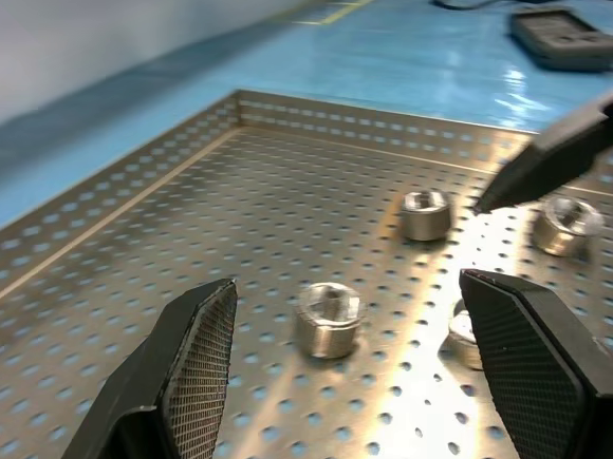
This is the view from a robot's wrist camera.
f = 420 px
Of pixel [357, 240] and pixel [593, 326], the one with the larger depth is pixel [357, 240].
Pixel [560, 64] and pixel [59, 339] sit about 599 millimeters from each other.
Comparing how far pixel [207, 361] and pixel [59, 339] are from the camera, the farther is pixel [59, 339].
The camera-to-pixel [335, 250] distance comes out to 280 millimeters.
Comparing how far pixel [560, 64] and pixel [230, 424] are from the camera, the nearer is pixel [230, 424].
